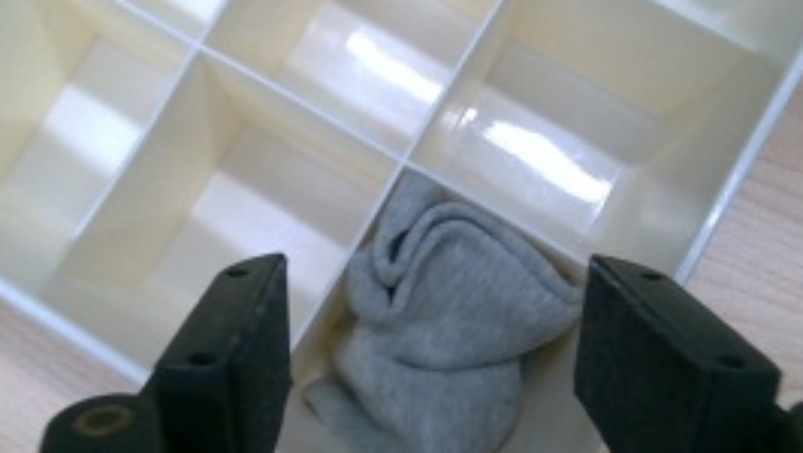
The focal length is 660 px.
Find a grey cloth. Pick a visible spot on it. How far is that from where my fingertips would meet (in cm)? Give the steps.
Where the fingertips would meet: at (434, 321), depth ~ 11.2 cm
Grey cloth: at (460, 300), depth ~ 15.1 cm
Ahead = object depth - fingertip depth = 15.1 - 11.2 = 3.9 cm
Right of the fingertips ~ 0.9 cm
Down from the fingertips ~ -0.3 cm
Straight-line distance = sqrt(ahead**2 + right**2 + down**2) = sqrt(3.9**2 + 0.9**2 + (-0.3)**2) = 4.0 cm
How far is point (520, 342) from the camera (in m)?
0.15
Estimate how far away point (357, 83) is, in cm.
20.2
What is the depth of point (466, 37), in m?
0.20
